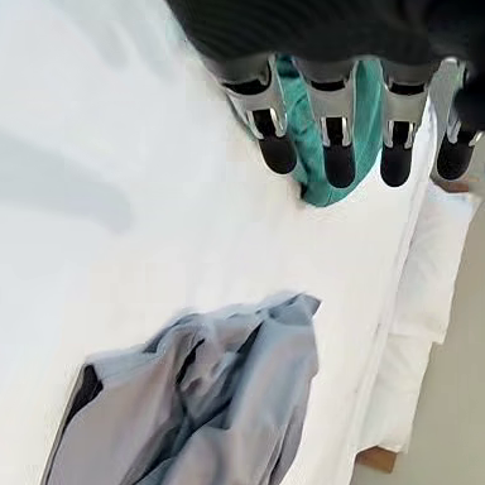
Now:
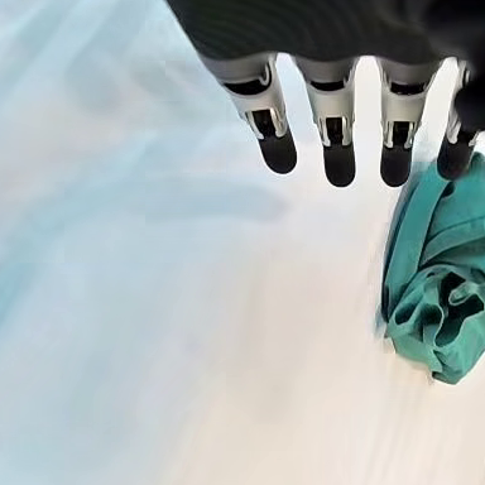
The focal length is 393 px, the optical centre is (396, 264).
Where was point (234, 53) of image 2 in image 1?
on the gripper
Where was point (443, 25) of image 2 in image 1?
on the gripper
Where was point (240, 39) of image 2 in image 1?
on the gripper
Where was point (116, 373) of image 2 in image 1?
out of view
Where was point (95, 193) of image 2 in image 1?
out of view
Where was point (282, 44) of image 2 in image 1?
on the gripper
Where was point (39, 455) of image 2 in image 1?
out of view
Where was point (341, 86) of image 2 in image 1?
on the gripper
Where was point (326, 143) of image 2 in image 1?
on the gripper
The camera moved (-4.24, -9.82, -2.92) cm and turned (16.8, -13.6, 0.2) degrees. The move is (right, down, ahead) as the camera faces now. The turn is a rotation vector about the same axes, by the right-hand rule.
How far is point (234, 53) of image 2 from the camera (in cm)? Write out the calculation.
In image 1: it moves with the camera, so can't triangulate
Depth by eye ≈ 9.0 cm
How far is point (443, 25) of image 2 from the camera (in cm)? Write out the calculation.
In image 1: it moves with the camera, so can't triangulate
Depth by eye ≈ 6.6 cm
